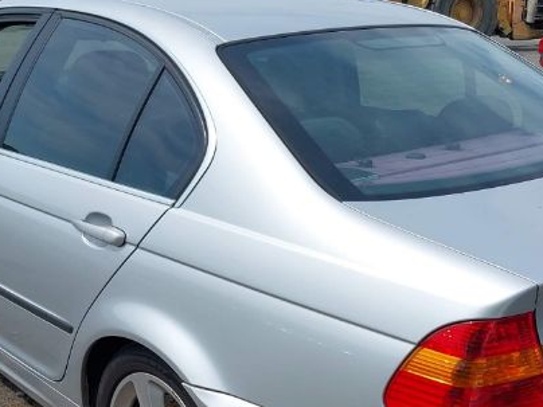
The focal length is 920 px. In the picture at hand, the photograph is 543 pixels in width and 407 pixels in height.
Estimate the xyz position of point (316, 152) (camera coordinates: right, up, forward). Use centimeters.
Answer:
(12, 13, 237)

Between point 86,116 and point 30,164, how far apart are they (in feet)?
0.88

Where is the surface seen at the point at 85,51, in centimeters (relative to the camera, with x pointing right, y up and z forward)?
(-62, 50, 315)

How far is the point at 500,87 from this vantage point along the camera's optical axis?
3.10 m

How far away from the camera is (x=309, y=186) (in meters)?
2.23

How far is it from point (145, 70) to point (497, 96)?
1.14 meters

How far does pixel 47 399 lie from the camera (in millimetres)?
3088

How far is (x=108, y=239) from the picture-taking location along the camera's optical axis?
8.59 feet

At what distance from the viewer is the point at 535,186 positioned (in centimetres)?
241

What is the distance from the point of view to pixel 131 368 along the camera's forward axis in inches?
102

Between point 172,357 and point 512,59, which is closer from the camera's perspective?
point 172,357

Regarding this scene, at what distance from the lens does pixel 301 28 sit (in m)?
2.91

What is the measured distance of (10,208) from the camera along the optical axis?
10.1 ft

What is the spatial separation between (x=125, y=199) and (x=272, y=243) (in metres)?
0.62

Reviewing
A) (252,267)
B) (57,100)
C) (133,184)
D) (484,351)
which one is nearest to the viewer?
(484,351)

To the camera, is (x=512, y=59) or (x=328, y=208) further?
(x=512, y=59)

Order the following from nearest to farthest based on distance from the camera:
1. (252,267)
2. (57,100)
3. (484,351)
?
(484,351), (252,267), (57,100)

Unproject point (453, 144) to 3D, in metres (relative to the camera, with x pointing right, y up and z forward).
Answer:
(0.53, 0.17, 2.66)

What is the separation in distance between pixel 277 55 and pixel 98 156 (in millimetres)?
635

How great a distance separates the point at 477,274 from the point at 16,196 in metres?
1.74

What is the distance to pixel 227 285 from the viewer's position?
2249mm

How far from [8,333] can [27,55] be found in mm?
986

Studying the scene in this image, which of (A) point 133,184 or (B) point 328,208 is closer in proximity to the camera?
(B) point 328,208
